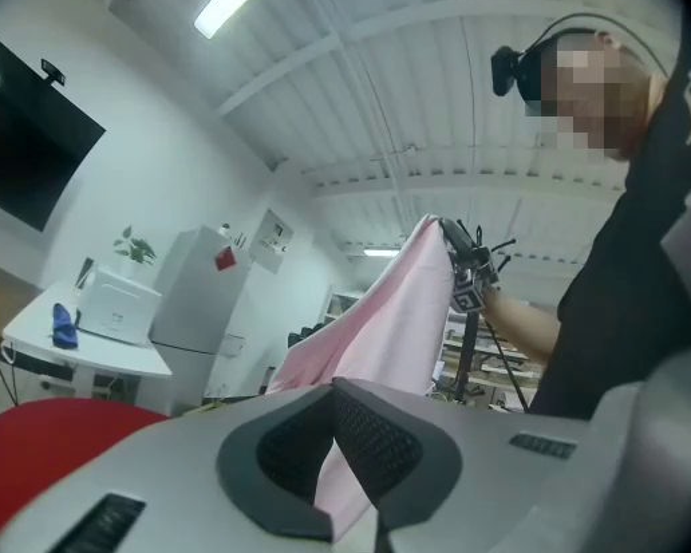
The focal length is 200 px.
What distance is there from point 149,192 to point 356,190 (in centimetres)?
205.0

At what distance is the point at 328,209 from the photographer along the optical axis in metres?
3.017

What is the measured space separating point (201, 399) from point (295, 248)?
6.167 feet

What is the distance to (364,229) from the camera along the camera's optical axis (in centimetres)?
327.9

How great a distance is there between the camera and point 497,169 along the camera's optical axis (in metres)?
1.575

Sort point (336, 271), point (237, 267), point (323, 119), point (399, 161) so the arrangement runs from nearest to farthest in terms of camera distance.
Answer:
point (237, 267), point (323, 119), point (399, 161), point (336, 271)

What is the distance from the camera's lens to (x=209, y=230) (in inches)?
45.80

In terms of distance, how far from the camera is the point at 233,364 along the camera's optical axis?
1.755 metres

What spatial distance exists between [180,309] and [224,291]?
0.345 m

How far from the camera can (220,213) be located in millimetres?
1685

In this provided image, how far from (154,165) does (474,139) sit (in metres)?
2.647

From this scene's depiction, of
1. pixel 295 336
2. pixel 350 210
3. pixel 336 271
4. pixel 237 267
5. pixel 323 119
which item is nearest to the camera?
pixel 237 267

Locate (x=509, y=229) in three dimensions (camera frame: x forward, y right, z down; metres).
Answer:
(2.228, 2.133, -0.613)

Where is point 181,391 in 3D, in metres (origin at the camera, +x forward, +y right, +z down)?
(1.021, -1.126, 0.804)

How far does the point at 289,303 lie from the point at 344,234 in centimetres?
170.5

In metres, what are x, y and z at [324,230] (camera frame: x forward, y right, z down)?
(3.279, -0.338, -0.757)

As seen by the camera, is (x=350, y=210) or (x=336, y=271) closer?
(x=350, y=210)

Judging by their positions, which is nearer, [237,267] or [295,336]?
[237,267]

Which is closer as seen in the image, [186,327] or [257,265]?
[186,327]

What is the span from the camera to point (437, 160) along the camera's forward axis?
1742 millimetres

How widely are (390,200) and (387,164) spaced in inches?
31.57

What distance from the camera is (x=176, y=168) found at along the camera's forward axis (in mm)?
1246

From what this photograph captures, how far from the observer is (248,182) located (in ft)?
6.316
